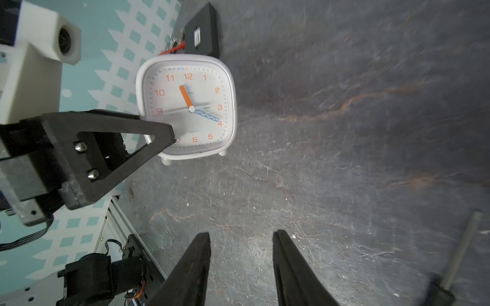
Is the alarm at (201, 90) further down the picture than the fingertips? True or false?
False
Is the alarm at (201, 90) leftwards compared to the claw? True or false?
True
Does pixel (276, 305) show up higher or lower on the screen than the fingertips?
Lower
